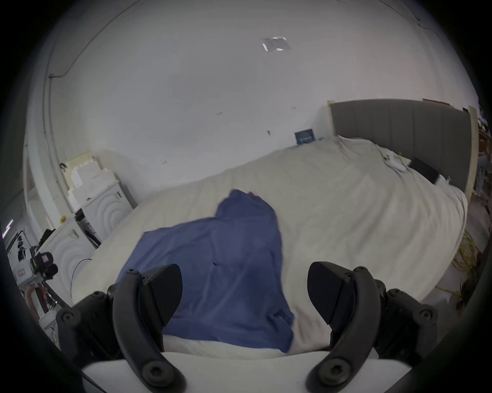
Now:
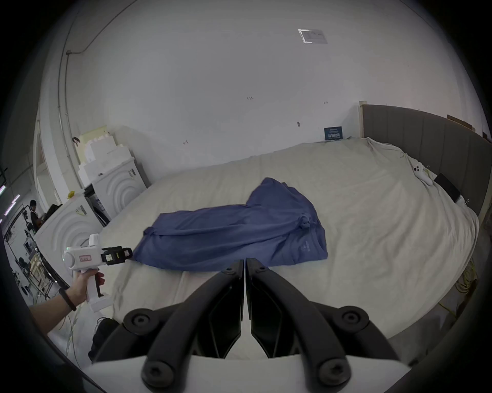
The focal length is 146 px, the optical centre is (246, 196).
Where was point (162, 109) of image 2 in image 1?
[140, 131]
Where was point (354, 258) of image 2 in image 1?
[311, 257]
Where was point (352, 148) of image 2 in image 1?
[322, 148]
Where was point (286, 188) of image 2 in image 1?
[250, 198]
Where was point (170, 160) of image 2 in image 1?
[152, 180]
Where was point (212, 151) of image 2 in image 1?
[190, 168]
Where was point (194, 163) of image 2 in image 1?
[174, 182]
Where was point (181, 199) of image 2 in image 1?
[161, 218]
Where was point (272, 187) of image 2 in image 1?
[237, 197]
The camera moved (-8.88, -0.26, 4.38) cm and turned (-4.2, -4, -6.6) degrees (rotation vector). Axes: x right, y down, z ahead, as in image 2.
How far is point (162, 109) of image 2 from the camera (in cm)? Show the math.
Same point in image 1: (140, 131)
Lens distortion: too large to triangulate
Depth: about 103.0 cm
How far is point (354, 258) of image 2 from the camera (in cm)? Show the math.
Same point in image 1: (311, 257)
Lens distortion: too large to triangulate
Depth: about 25.4 cm
